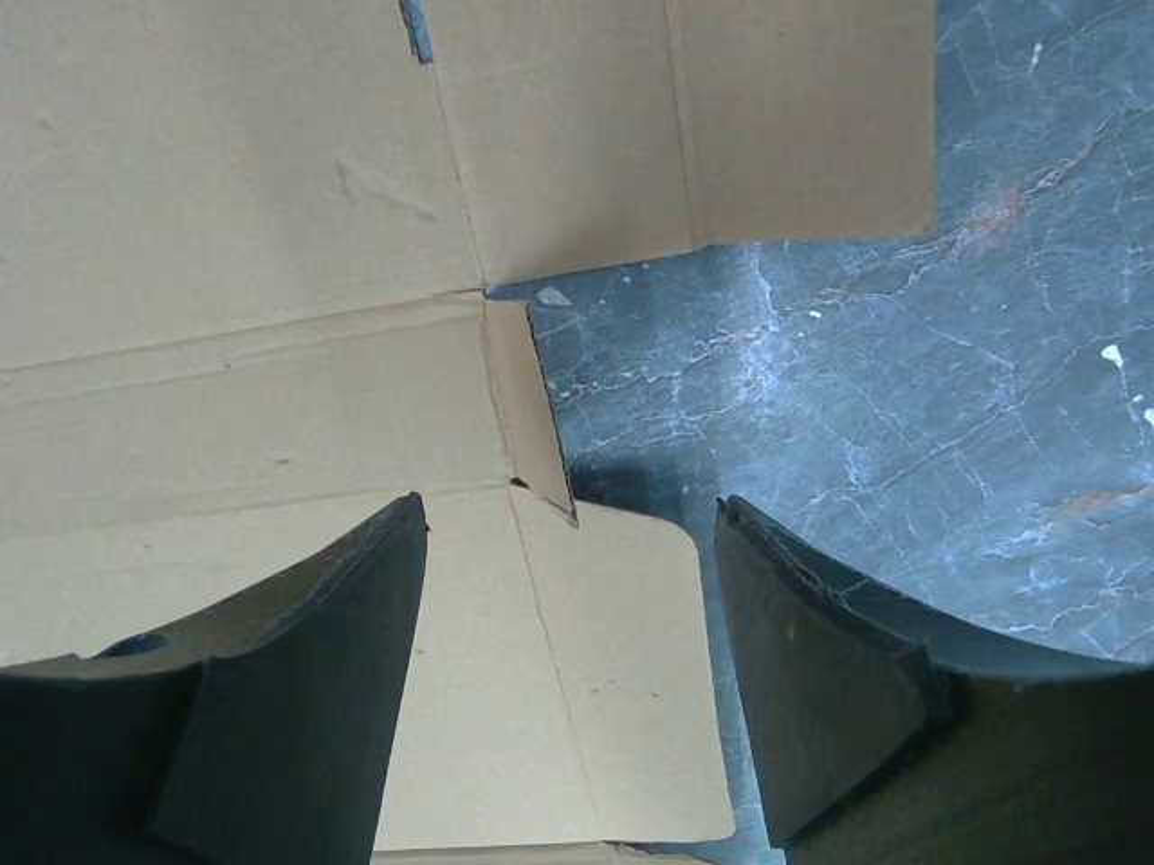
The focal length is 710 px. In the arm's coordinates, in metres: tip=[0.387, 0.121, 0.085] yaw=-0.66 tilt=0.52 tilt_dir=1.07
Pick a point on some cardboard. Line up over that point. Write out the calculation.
Cardboard: pixel (262, 211)
Going straight down, the gripper lands at: (590, 401)
Offset right in the picture ≈ -0.094 m
Offset up in the picture ≈ 0.056 m
Picture right, in the arm's axes = (cos(yaw), sin(yaw)) = (cos(-0.66), sin(-0.66)) = (0.790, -0.613)
Picture up, in the arm's axes = (-sin(yaw), cos(yaw)) = (0.613, 0.790)
Move = offset right × picture right + offset up × picture up = -0.094 × (0.790, -0.613) + 0.056 × (0.613, 0.790) = (-0.040, 0.102) m
New position = tip + move = (0.387, 0.121) + (-0.040, 0.102) = (0.347, 0.223) m
Length of the move = √((-0.040)² + 0.102²) = 0.110 m
Lined up before moving (within 0.02 m)? 0.110 ≥ 0.02, so no
